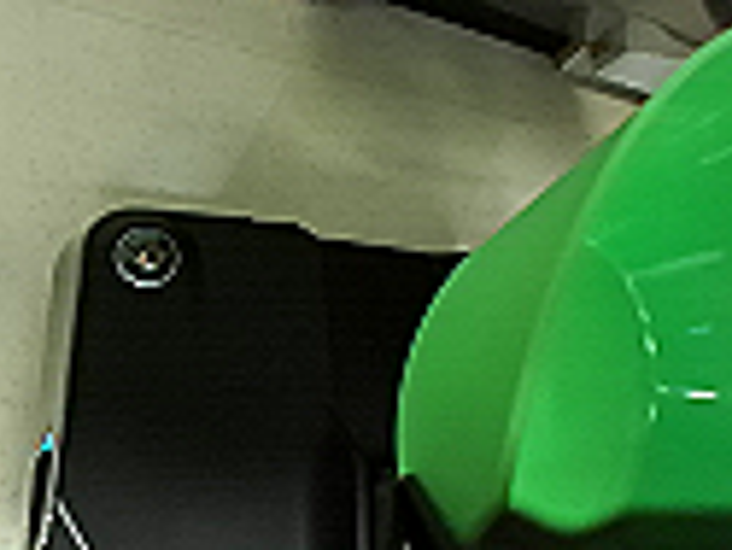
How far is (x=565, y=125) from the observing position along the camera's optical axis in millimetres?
1239

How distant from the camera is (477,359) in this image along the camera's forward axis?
12.4 cm

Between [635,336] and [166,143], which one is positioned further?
[166,143]

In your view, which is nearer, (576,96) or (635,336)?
(635,336)

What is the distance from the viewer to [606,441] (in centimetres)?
18.1

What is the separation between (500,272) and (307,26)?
0.972m

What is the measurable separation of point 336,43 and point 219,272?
26.51 inches

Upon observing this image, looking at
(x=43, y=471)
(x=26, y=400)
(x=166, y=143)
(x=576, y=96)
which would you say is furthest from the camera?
(x=576, y=96)

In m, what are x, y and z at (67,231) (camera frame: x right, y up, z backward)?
(-0.405, 0.060, -0.697)

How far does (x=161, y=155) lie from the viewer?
0.791 meters

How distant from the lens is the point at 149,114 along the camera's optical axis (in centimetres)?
79.9

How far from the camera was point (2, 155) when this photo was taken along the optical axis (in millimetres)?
688

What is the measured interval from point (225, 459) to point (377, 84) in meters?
0.795

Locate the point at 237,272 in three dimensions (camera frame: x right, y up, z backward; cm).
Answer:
(-12.2, 0.3, -49.6)

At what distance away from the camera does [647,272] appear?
18.6cm

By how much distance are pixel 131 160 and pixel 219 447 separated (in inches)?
20.19

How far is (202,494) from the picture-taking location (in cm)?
41.0

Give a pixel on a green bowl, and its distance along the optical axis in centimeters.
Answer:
[664,307], 18.7 centimeters
